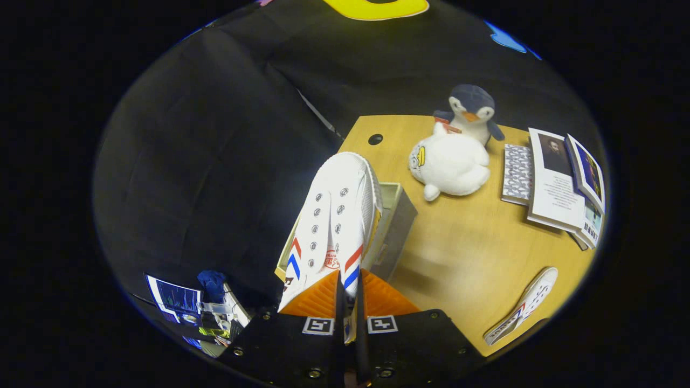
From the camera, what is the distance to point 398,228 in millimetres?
307

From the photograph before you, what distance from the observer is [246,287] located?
0.935 meters

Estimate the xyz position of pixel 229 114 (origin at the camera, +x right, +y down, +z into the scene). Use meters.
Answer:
(-0.560, -0.463, 0.582)

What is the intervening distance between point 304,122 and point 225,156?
0.472 m

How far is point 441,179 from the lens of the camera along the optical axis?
333 millimetres

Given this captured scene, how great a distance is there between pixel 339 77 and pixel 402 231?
683mm

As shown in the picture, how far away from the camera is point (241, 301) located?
92.3 cm

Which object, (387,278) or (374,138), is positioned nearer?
(387,278)

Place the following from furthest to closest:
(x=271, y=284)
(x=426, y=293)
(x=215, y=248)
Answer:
(x=271, y=284) → (x=215, y=248) → (x=426, y=293)

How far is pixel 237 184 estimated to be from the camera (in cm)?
75.2

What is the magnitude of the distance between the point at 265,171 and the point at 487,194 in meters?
0.932

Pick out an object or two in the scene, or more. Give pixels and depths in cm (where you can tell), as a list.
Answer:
- white plush toy (450, 164): 30.6 cm
- wooden table (474, 258): 29.4 cm
- penguin plush (471, 111): 23.8 cm
- white canvas shoe (336, 221)
- open storage box (398, 216): 28.6 cm

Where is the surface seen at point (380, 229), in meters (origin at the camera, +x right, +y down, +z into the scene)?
(0.045, 0.048, 0.258)

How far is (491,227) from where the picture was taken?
0.973 feet

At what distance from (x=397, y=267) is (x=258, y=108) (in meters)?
0.941

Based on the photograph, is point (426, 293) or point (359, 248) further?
point (426, 293)

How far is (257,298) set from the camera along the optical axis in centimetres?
102.3

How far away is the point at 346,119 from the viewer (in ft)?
2.766
